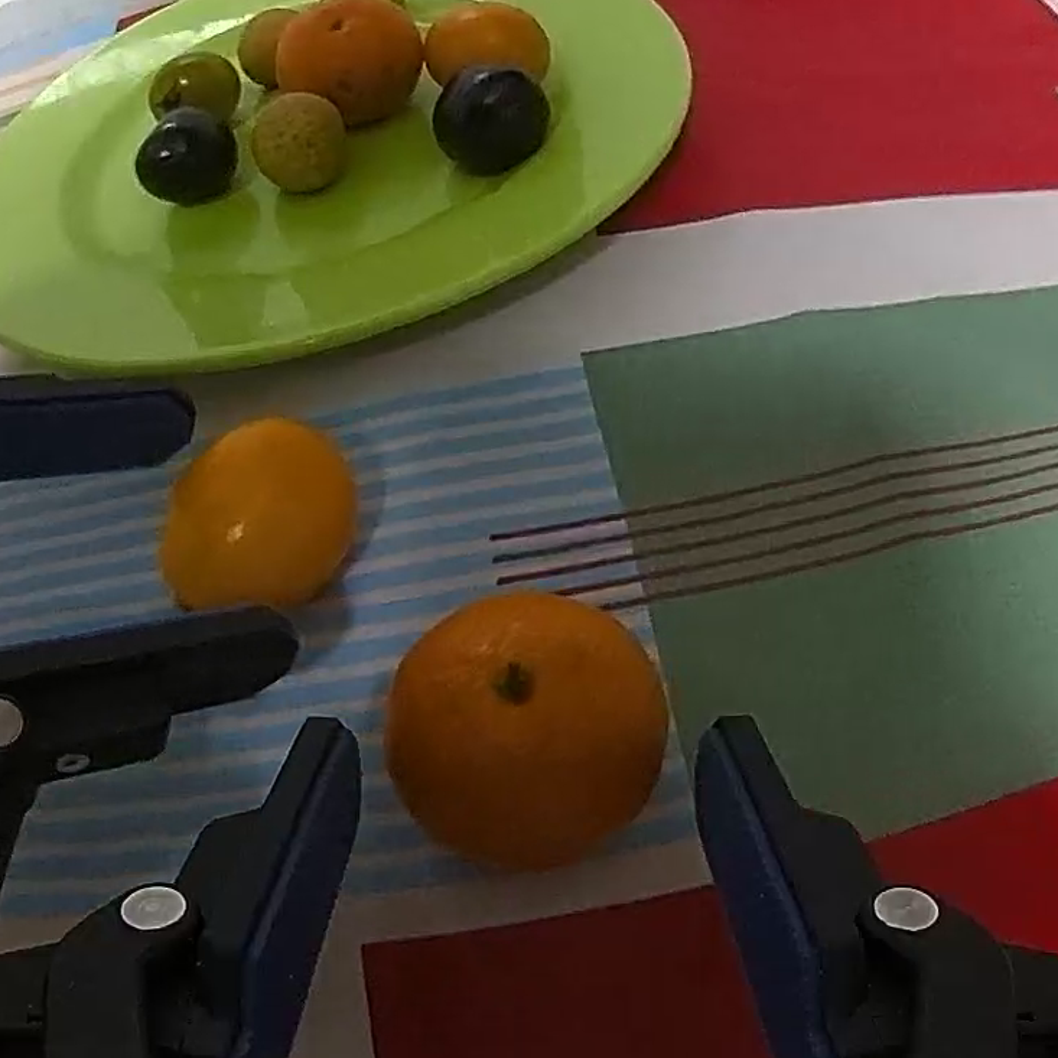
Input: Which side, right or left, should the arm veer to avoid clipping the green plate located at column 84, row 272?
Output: Right
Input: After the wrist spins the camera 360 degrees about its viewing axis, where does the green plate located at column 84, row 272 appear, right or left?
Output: Left
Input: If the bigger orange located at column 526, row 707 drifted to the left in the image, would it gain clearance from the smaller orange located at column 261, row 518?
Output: No
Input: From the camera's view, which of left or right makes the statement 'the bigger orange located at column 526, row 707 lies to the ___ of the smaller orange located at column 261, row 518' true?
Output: Right
